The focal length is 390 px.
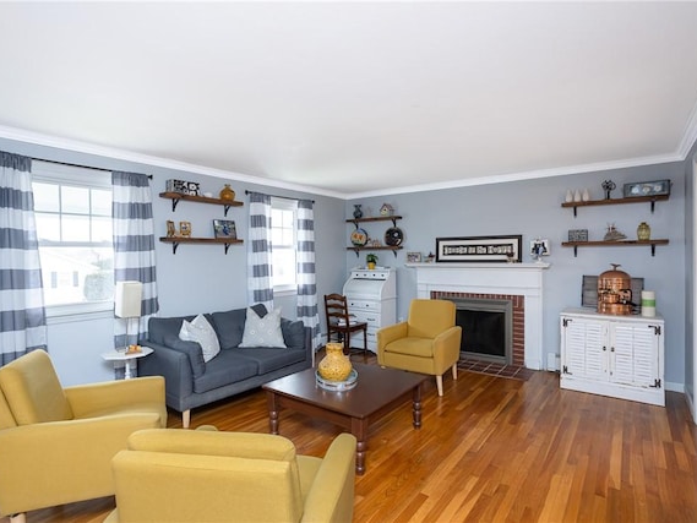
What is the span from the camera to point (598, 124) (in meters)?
3.17

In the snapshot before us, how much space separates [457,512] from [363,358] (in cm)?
337

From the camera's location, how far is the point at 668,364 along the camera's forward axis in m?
4.23

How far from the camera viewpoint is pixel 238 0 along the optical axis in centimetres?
158

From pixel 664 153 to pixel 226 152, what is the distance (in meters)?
4.48

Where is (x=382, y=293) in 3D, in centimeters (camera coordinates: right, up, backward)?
(50, -47, -577)

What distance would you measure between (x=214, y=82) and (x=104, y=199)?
7.08ft

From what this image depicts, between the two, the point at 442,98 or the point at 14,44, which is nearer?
the point at 14,44

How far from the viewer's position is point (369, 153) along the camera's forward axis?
13.0ft

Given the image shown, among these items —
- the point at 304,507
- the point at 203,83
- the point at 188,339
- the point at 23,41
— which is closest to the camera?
the point at 304,507

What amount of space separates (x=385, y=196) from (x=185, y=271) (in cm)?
325

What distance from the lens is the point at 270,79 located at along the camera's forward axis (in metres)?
2.28

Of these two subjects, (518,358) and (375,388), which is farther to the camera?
(518,358)

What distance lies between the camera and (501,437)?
10.1 ft

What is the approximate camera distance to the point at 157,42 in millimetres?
1871

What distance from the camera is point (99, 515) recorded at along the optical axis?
2.19 m

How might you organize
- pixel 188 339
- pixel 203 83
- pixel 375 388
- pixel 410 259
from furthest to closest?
pixel 410 259 → pixel 188 339 → pixel 375 388 → pixel 203 83

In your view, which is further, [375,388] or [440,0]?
[375,388]

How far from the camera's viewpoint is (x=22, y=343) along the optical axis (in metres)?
3.06

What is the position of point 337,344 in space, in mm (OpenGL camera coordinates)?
(-90, -659, -3106)

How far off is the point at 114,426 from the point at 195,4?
210 centimetres

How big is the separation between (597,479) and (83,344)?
414 cm

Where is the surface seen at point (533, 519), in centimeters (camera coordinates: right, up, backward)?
(99, -139, -213)
